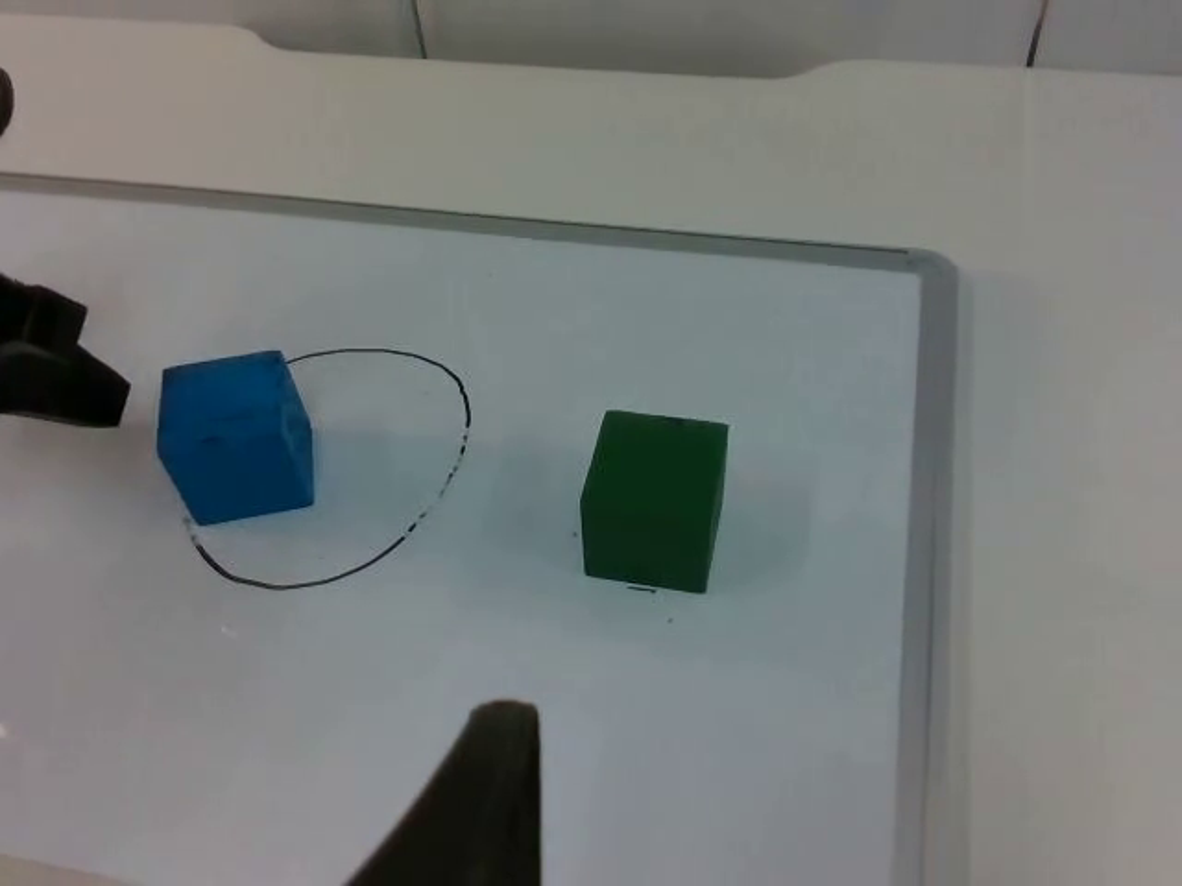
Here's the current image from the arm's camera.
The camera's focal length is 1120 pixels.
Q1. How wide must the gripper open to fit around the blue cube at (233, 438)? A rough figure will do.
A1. Approx. 6 centimeters.

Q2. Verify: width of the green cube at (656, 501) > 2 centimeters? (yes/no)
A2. Yes.

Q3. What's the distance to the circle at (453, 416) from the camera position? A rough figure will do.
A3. Approx. 51 centimeters.

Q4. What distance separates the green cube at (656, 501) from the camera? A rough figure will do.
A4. Approx. 41 centimeters.

